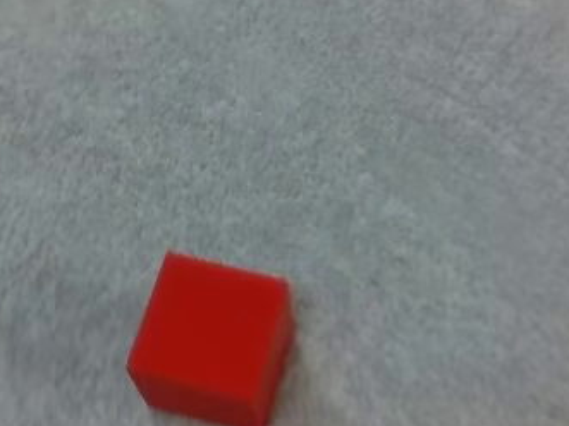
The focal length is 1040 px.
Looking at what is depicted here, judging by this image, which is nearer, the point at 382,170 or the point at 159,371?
the point at 159,371

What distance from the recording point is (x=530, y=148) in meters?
0.381

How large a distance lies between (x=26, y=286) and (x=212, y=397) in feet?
0.308

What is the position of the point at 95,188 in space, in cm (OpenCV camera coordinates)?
(-6.8, -0.9, 38.0)

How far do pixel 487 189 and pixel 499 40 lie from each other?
6.5cm

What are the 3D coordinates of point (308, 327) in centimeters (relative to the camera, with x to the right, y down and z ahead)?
(0.8, 3.9, 35.2)

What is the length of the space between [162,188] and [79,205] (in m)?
0.030

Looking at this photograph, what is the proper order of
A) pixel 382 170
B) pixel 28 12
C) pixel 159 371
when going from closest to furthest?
pixel 159 371 < pixel 382 170 < pixel 28 12

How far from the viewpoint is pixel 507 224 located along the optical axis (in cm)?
36.7

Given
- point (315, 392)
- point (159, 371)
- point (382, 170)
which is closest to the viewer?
point (159, 371)

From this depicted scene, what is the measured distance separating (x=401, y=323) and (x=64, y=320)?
115 mm

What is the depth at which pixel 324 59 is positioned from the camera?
0.403 m

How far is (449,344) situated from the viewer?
34.7 centimetres

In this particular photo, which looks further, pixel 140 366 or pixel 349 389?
pixel 349 389

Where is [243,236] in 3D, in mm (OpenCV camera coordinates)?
(-15, 8, 369)

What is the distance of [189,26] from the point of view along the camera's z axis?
41.3 cm

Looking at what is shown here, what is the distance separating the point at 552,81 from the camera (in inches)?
15.52

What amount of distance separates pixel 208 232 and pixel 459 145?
0.317ft

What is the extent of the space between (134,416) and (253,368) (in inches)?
2.33

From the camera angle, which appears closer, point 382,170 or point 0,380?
point 0,380

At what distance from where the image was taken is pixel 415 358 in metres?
0.345

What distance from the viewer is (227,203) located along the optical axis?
375 mm

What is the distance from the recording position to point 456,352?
0.346m
